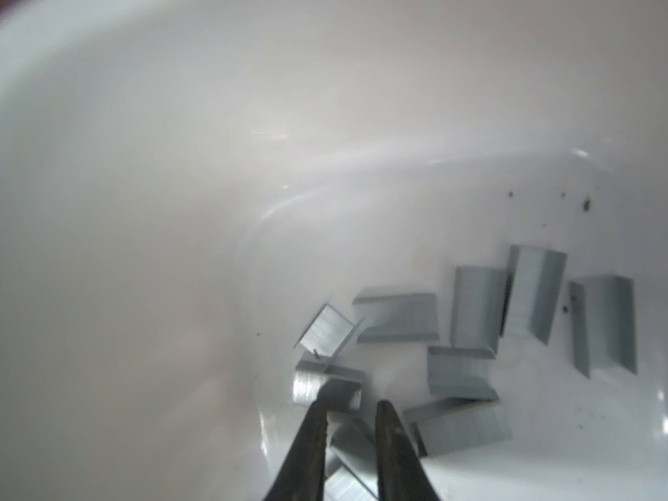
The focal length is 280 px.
- depth of the spot at (287, 261) (cm): 9
- the spot at (446, 194) → the spot at (334, 196) length (cm): 3
- depth of the spot at (446, 194) (cm): 8
- distance between the spot at (287, 261) and the spot at (654, 386) (cm): 11
- the spot at (654, 386) camera distance (cm): 8
